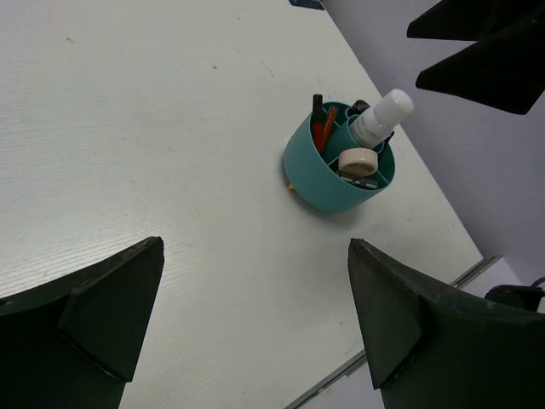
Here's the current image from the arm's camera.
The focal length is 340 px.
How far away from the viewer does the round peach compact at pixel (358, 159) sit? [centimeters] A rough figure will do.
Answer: 40 cm
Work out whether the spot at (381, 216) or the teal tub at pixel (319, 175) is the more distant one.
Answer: the spot at (381, 216)
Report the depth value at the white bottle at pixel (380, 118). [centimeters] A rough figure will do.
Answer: 40 cm
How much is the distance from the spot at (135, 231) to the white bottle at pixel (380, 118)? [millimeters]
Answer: 314 mm
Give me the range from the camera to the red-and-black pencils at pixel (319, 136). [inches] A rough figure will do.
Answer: 18 in
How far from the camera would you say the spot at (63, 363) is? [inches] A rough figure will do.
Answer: 3 in
